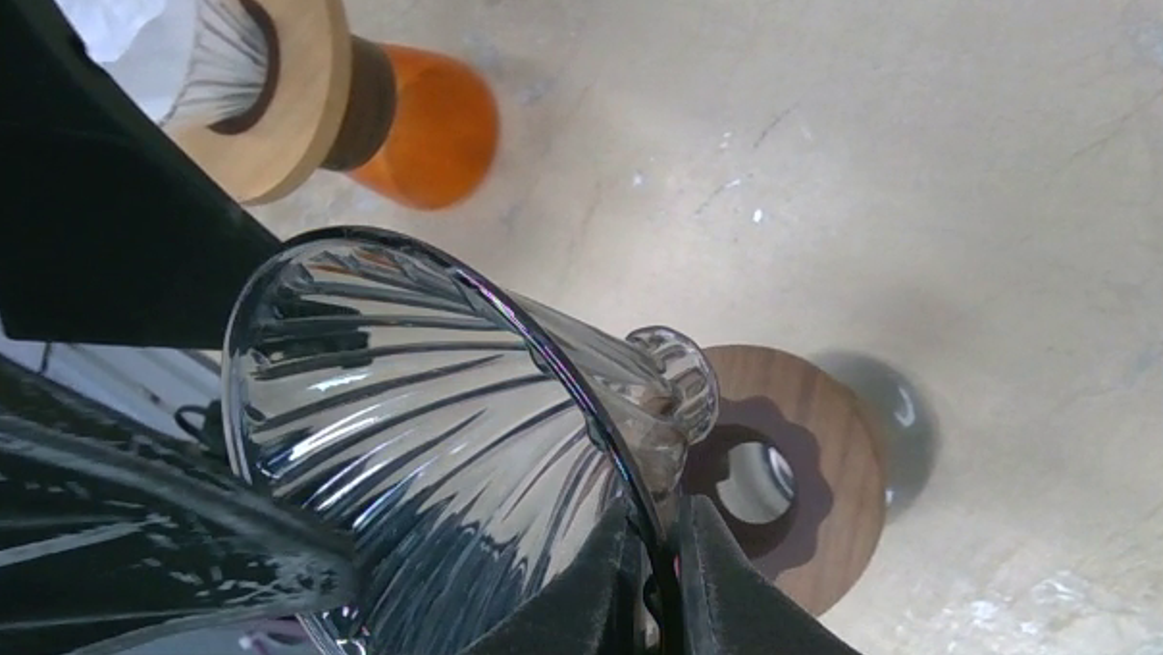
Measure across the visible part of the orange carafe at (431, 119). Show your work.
True size ≈ 8.4 cm
Endpoints: (411, 207), (447, 57)
Size in pixels = √((447 - 411)² + (207 - 57)²) = 154 px
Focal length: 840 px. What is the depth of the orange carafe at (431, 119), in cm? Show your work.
Distance = focal length × true size / size in pixels = 840 × 8.4 / 154 = 45.8 cm
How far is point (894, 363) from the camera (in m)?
0.40
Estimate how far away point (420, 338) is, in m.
0.17
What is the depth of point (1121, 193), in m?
0.35
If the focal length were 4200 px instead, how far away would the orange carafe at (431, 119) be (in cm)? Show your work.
Distance = focal length × true size / size in pixels = 4200 × 8.4 / 154 = 229.1 cm
